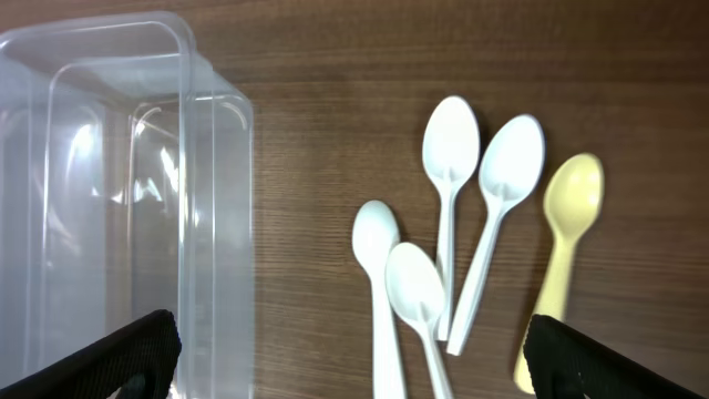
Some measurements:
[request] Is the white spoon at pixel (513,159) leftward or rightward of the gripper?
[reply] Right
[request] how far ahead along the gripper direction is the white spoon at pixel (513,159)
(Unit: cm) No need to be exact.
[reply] Approximately 16 cm
